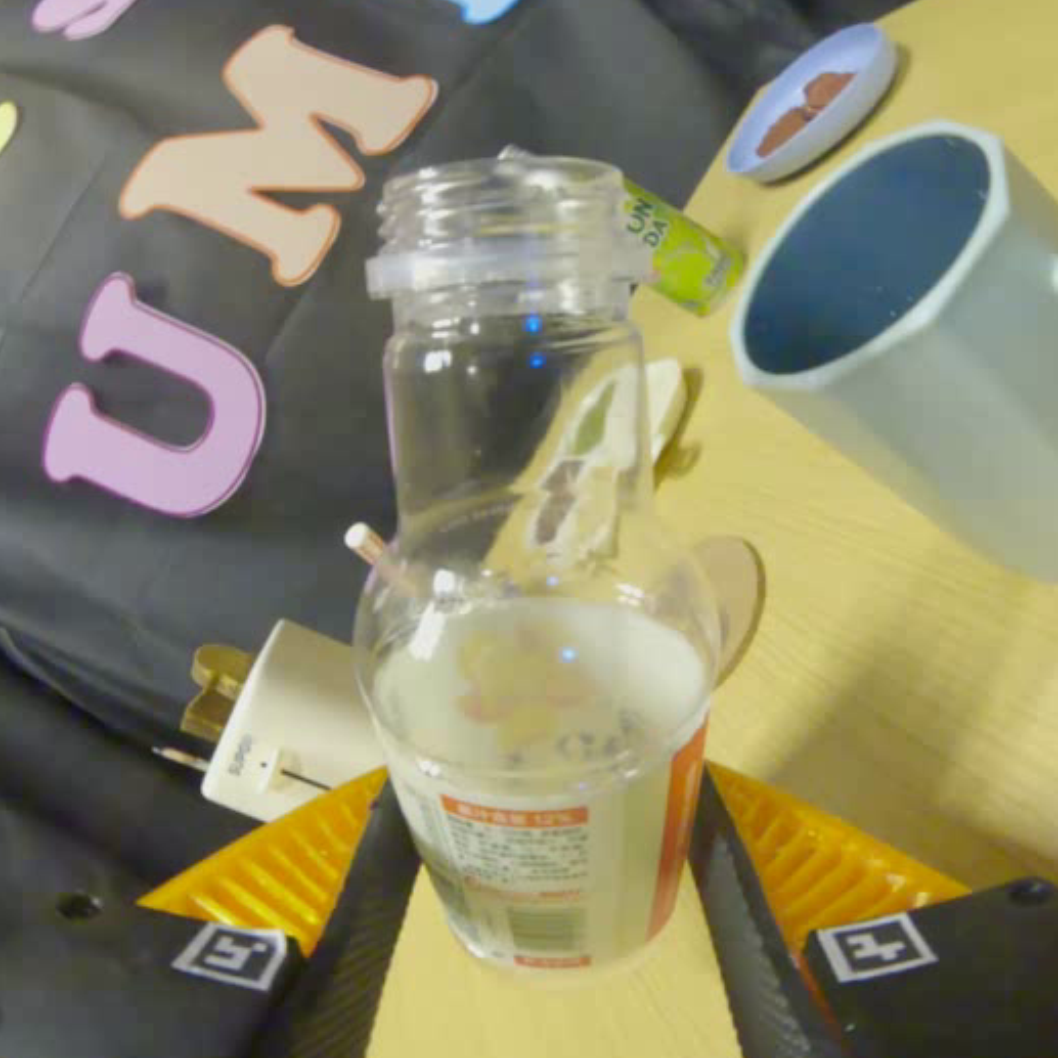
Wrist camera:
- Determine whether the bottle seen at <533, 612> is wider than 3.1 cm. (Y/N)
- Y
